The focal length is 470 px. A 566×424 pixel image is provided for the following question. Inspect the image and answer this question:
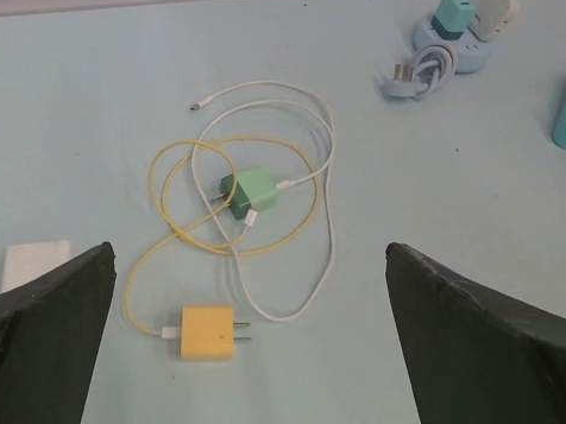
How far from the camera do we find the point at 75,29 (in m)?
0.571

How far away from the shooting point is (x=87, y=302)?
123 millimetres

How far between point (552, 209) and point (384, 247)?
0.201m

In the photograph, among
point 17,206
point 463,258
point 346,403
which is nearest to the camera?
point 346,403

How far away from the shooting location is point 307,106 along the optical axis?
21.63 inches

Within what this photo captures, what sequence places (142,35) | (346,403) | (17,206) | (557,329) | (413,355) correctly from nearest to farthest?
(557,329)
(413,355)
(346,403)
(17,206)
(142,35)

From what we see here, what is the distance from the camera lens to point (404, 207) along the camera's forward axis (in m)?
0.492

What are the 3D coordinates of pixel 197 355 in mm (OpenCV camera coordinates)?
(-68, 114, 367)

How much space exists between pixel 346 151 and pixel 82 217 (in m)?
0.286

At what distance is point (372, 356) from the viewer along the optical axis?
0.407 meters

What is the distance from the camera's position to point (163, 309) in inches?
15.80

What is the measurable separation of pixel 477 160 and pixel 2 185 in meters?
0.509

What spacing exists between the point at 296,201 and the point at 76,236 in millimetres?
217

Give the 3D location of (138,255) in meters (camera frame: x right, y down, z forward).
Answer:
(-0.134, 0.041, 0.423)

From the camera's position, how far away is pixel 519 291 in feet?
1.507

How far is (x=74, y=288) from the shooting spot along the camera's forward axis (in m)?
0.115

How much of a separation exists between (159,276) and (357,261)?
186 mm

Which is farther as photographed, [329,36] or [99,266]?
[329,36]

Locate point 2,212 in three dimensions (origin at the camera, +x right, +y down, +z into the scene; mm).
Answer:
(-268, 0, 427)

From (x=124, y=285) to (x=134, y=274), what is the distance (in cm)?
1.3

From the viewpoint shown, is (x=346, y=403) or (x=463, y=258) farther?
(x=463, y=258)

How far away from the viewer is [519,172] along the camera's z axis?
0.537m

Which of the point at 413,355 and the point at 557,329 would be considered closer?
the point at 557,329
